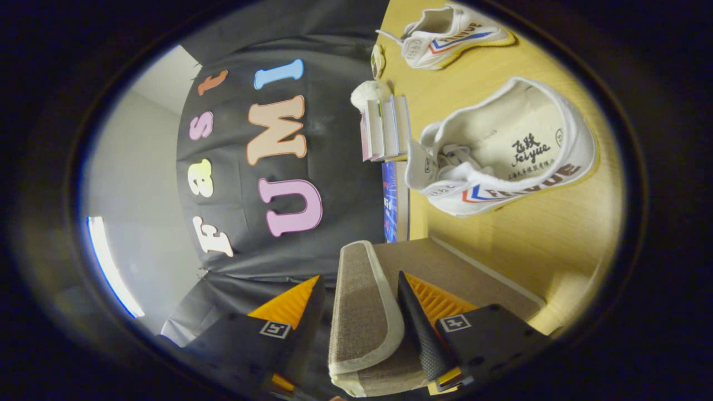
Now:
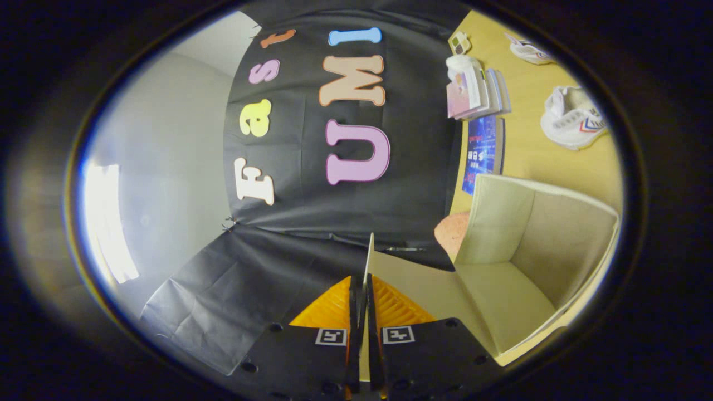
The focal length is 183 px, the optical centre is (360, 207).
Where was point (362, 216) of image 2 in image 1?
[310, 261]
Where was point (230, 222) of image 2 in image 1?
[203, 271]
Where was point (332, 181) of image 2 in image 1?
[276, 234]
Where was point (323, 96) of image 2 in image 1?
[250, 154]
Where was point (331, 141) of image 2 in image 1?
[265, 199]
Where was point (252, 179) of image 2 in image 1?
[210, 235]
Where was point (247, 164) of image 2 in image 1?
[203, 221]
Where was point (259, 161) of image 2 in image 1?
[213, 219]
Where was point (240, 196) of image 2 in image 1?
[205, 249]
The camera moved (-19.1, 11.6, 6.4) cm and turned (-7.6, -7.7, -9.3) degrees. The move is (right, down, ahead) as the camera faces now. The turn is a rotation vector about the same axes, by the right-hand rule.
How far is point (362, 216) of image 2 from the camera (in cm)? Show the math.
Same point in image 1: (310, 261)
Lens distortion: too large to triangulate
Depth ≈ 90.4 cm
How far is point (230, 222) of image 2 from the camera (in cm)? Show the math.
Same point in image 1: (203, 271)
Lens distortion: too large to triangulate
Depth ≈ 107.6 cm
